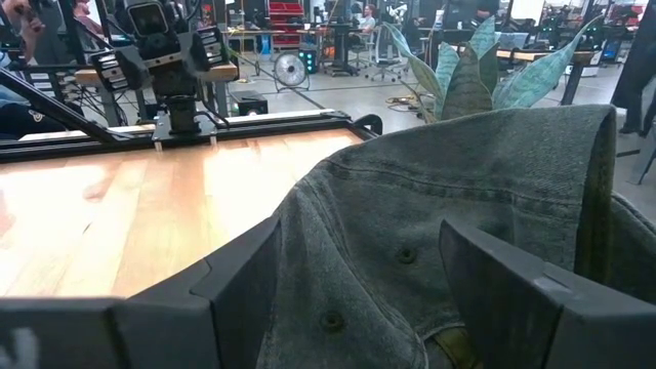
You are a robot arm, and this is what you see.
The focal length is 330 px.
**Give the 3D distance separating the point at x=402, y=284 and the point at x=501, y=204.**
about 6.1 cm

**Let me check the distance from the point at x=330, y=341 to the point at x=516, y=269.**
about 9.2 cm

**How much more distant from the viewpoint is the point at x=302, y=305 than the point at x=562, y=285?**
about 7.8 cm

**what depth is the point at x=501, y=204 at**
about 15.7 cm

